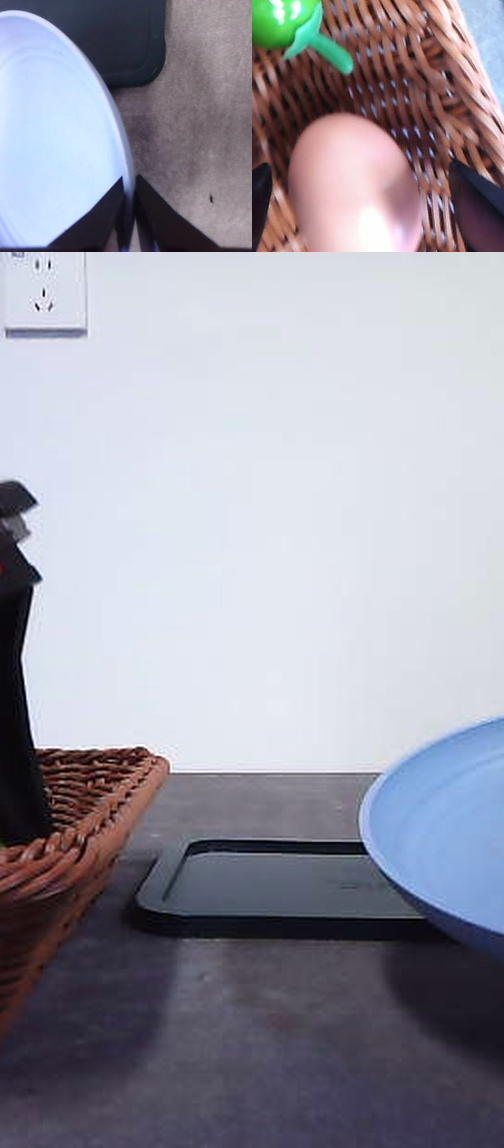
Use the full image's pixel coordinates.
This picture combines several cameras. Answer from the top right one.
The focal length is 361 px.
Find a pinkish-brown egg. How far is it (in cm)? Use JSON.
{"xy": [355, 196], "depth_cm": 11.5}
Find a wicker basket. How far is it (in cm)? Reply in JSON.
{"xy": [434, 52], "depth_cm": 11.8}
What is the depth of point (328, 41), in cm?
11.8
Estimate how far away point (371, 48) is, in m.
0.13
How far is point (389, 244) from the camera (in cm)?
11.6
